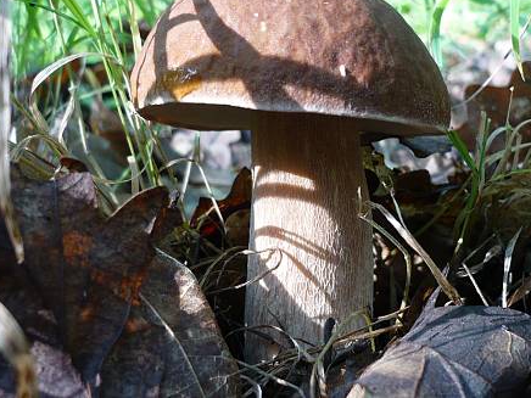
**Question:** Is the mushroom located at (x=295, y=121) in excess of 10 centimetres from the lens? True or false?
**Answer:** True.

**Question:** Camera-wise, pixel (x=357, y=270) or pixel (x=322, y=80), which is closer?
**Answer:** Pixel (x=322, y=80).

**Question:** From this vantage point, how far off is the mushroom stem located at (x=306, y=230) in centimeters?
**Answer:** Roughly 32.0 centimetres.

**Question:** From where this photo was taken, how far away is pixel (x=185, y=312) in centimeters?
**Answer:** Roughly 27.5 centimetres.

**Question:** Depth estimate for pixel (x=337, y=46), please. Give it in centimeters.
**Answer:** Roughly 28.4 centimetres.

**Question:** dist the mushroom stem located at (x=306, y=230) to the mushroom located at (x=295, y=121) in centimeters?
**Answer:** Roughly 3.6 centimetres.

